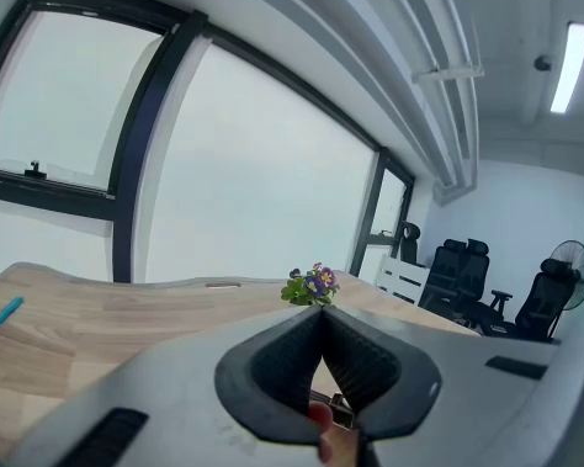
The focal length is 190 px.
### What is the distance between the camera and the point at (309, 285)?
From where the picture was taken, the point at (309, 285) is about 18.3 in away.

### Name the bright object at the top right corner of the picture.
It is a lit ceiling light.

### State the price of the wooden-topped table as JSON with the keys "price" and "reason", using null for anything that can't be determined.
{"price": null, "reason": "The photo doesn't show what the table cost."}

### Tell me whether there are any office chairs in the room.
Yes, there are black office chairs on the right side of the room.

